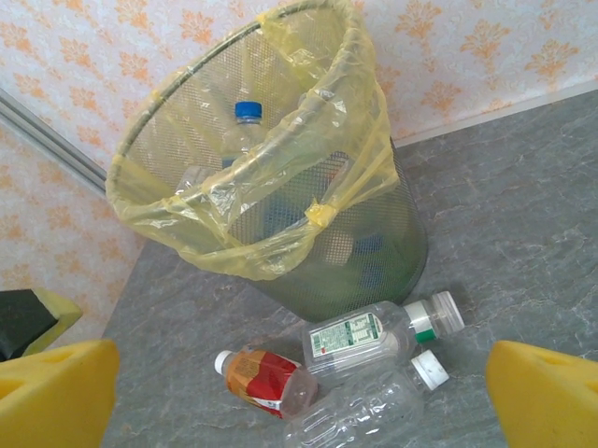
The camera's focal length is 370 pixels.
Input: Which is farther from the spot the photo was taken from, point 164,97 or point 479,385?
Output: Point 164,97.
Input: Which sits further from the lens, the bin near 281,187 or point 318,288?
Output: Point 318,288.
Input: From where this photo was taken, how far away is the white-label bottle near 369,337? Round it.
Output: 36 centimeters.
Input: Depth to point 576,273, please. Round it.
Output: 35 centimeters.
